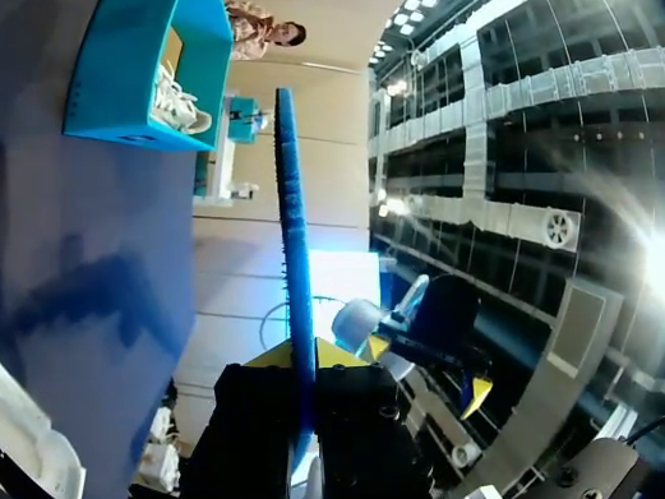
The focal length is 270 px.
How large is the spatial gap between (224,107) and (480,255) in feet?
13.222

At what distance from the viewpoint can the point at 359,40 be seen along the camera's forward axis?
6.448 feet

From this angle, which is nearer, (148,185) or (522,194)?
(148,185)

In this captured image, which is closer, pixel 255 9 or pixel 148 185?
pixel 148 185

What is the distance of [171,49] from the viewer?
406mm

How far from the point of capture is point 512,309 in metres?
3.284

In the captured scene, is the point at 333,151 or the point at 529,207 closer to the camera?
the point at 333,151

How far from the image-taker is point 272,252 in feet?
7.163

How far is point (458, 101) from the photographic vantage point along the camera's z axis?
3.785m

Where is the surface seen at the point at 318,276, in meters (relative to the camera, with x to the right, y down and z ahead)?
(-0.094, 0.183, 1.833)

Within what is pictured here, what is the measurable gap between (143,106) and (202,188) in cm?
164.7

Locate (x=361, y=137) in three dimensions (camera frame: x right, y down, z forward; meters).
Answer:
(0.292, -1.050, 2.380)

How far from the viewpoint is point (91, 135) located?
22.7 cm

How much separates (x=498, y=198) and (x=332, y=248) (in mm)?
2871

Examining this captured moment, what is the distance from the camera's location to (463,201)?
13.311 ft

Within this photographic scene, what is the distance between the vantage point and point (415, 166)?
16.949 ft

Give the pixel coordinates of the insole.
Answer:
(291,215)

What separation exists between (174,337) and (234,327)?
152.6 centimetres
